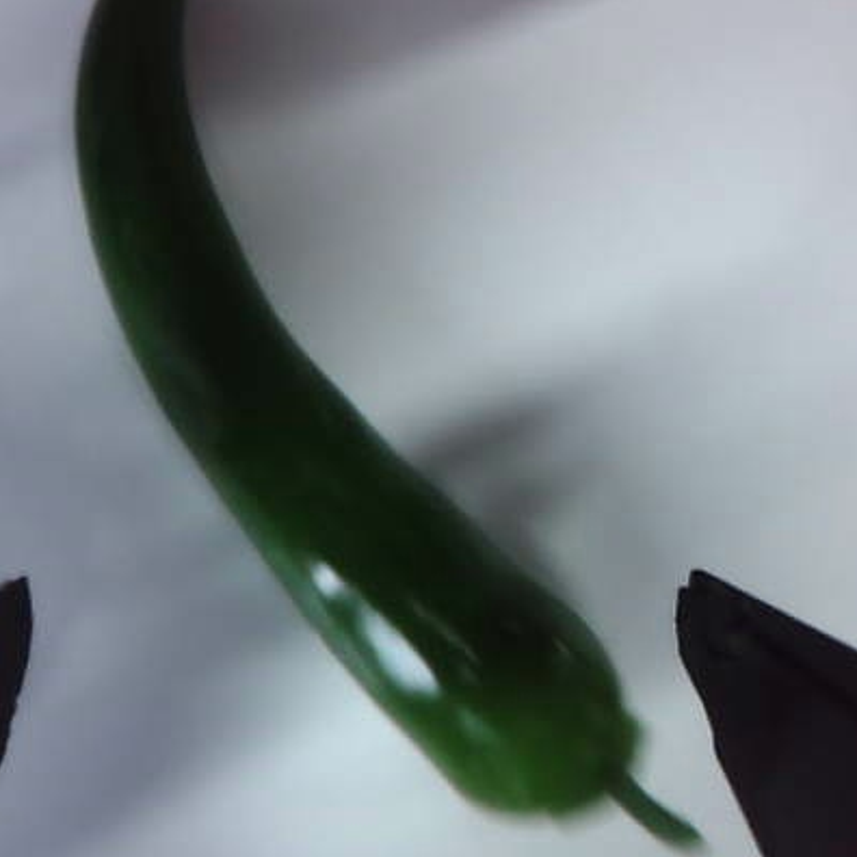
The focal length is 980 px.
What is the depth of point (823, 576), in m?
0.182
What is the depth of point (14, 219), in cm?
17.1
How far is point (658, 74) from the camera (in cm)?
18.3
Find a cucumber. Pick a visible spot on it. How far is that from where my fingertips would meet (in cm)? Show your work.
Where the fingertips would meet: pixel (359, 609), depth ~ 13.3 cm
Cucumber: pixel (280, 410), depth ~ 14.0 cm
Forward = object depth - fingertip depth = 14.0 - 13.3 = 0.7 cm
Right of the fingertips ~ -1.1 cm
Down from the fingertips ~ -2.7 cm
Straight-line distance = sqrt(forward**2 + right**2 + down**2) = sqrt(0.7**2 + (-1.1)**2 + (-2.7)**2) = 3.0 cm
